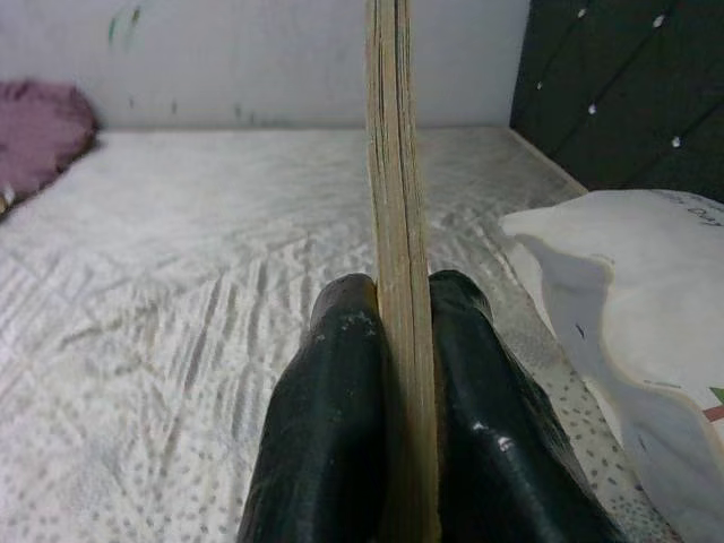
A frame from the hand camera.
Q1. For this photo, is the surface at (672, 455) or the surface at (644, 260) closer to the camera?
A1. The surface at (672, 455).

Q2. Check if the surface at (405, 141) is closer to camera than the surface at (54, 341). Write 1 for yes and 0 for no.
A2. 1

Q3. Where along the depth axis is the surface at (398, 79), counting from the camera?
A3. 9.2 cm.

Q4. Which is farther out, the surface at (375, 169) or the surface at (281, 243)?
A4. The surface at (281, 243).

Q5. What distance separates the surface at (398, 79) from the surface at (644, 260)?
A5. 54.6 cm.

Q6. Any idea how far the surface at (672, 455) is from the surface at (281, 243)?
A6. 63.2 cm.

